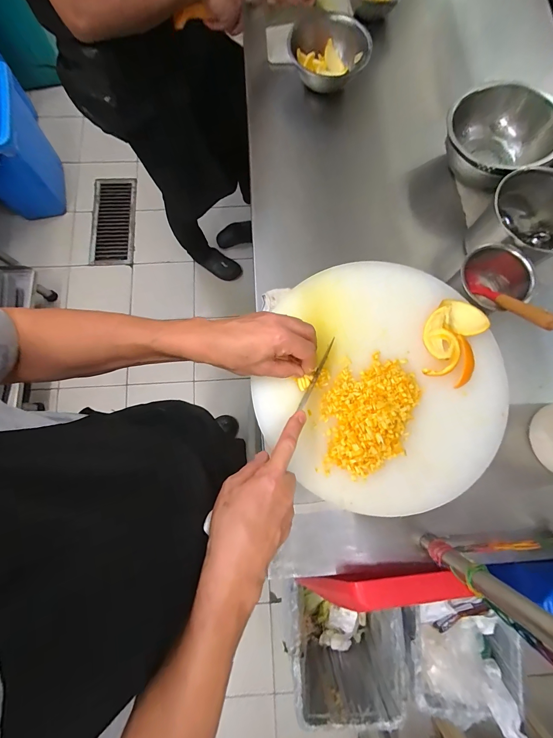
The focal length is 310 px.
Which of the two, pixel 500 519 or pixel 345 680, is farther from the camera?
pixel 345 680

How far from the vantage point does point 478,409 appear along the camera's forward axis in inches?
16.52

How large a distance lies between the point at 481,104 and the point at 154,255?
139.7 cm

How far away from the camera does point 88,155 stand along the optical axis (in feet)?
5.59

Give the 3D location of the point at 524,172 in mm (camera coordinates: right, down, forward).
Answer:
(439, -347, 537)

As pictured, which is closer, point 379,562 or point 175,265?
point 379,562

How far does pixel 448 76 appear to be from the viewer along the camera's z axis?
925mm

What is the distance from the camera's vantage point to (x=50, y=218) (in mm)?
1573

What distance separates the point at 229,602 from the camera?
26.9 centimetres

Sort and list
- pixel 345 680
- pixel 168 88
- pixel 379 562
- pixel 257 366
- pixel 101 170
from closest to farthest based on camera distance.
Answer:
pixel 257 366, pixel 379 562, pixel 168 88, pixel 345 680, pixel 101 170

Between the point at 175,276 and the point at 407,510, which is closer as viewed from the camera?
the point at 407,510

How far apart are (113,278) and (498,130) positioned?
1.61 metres

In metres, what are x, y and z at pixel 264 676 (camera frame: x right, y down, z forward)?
(-0.046, 1.218, 1.207)

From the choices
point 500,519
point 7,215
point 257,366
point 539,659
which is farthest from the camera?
point 7,215

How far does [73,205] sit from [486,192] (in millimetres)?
1917

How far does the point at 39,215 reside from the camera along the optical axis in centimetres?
155.7

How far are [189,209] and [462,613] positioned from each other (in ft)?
4.51

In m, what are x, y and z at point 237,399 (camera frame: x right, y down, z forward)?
(-0.187, 0.145, 1.445)

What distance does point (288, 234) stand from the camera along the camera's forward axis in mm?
1214

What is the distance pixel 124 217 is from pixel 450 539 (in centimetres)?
189.6

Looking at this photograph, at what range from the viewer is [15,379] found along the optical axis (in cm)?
35.8

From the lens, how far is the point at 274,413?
427 millimetres

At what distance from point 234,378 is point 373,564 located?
1.04 metres
